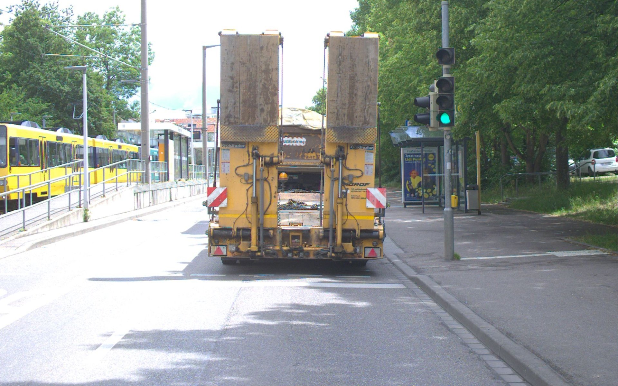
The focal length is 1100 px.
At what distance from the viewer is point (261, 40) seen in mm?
15112

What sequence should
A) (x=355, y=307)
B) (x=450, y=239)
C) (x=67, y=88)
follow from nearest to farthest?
(x=355, y=307)
(x=450, y=239)
(x=67, y=88)

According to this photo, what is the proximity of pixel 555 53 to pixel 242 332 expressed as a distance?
962 centimetres

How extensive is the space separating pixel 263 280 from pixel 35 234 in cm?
889

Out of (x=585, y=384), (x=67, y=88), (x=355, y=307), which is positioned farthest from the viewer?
(x=67, y=88)

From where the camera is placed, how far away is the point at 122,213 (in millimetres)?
33528

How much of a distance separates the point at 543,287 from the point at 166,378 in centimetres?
660

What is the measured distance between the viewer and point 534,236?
870 inches

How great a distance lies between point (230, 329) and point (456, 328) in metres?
2.22

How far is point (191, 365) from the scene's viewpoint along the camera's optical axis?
8629 millimetres

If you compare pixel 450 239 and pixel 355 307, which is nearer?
pixel 355 307

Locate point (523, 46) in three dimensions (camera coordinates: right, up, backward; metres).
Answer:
(3.65, 2.39, -18.56)

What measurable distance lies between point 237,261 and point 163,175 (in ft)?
94.5

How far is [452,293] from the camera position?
1302cm

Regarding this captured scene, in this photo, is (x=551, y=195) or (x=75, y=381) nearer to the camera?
(x=75, y=381)

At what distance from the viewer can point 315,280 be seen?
15287mm

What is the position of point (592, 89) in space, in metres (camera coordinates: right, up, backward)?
(4.54, 1.58, -17.54)

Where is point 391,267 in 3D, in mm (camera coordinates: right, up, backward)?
(1352, -1253, -17651)

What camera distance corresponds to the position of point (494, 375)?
27.6 feet

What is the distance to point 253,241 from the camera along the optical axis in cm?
1552

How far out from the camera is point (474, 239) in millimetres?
21874

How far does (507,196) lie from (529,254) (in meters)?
25.0

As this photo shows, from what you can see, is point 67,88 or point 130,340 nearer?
point 130,340
